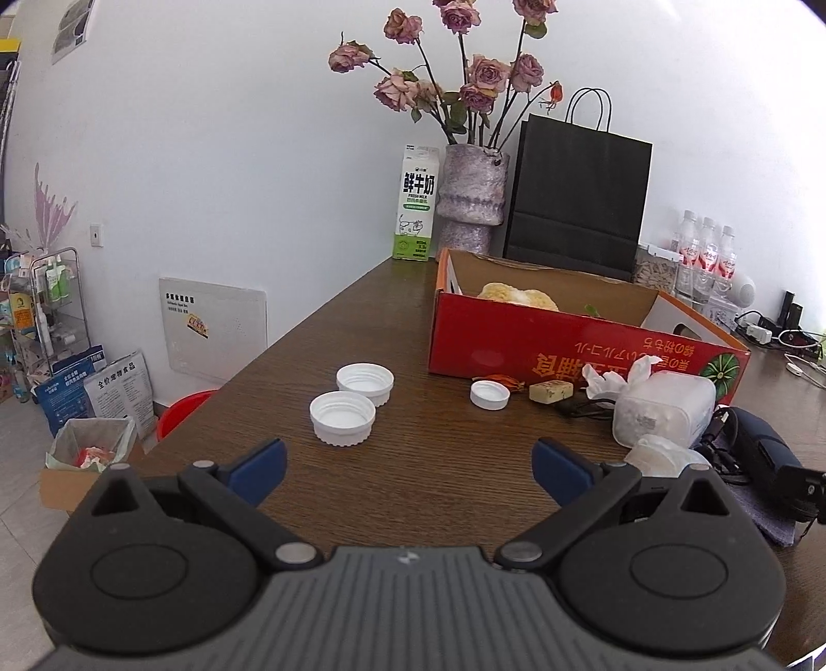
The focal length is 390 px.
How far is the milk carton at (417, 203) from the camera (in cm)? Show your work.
Real size ≈ 7.0 cm
Opposite edges: (398, 201), (434, 205)
Apparent size = sqrt((434 - 398)^2 + (205 - 201)^2) = 36 px
Distance from the camera = focal length * real size / apparent size = 390 * 7.0 / 36 = 75.8 cm
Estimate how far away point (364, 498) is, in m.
0.192
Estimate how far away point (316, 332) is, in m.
0.382
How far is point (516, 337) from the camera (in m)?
0.296
